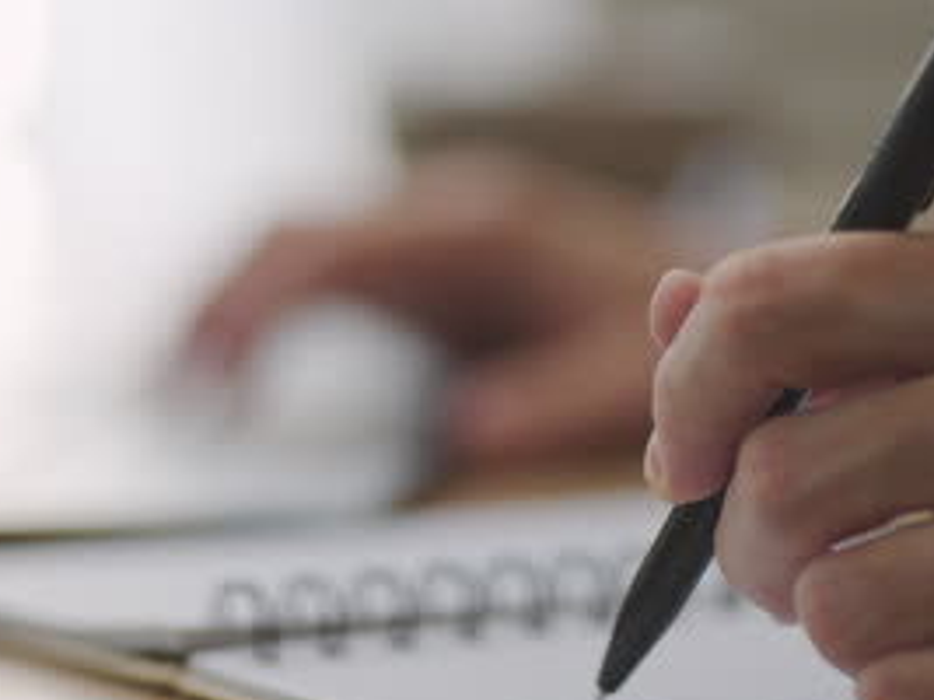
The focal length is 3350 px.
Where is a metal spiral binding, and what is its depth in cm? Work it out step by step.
Pixel: (435, 600)
Edges: (218, 614), (729, 593)
Apparent span = sqrt((729 - 218)^2 + (614 - 593)^2) = 511 px
Real span: about 8.2 cm
Depth = focal length * real span / apparent span = 3350 * 8.2 / 511 = 53.8 cm
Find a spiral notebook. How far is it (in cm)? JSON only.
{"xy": [460, 656], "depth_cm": 50.5}
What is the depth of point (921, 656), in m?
0.44
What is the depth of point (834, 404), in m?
0.44
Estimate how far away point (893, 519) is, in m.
0.45
